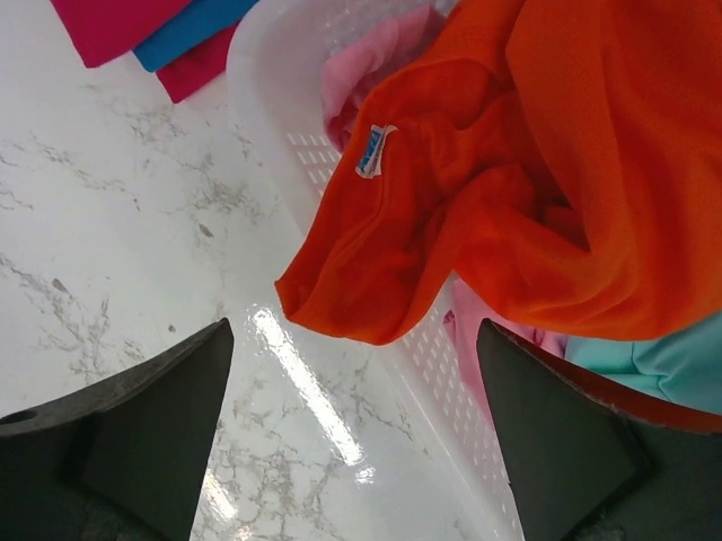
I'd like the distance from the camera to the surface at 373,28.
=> 21.9 cm
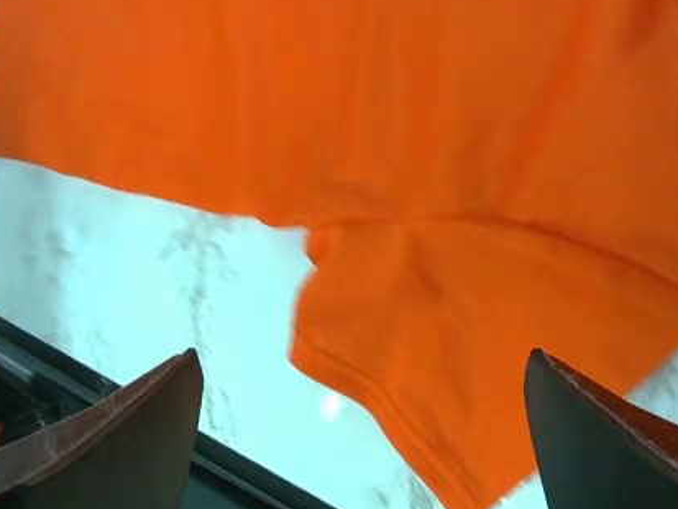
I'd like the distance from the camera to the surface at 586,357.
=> 23.7 cm
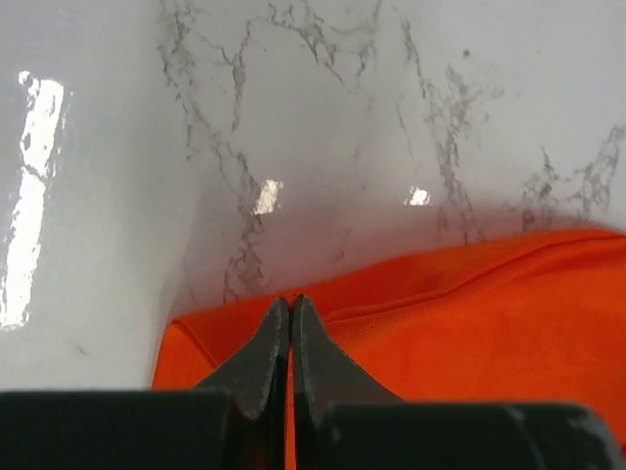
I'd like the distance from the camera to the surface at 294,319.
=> 12.3 cm
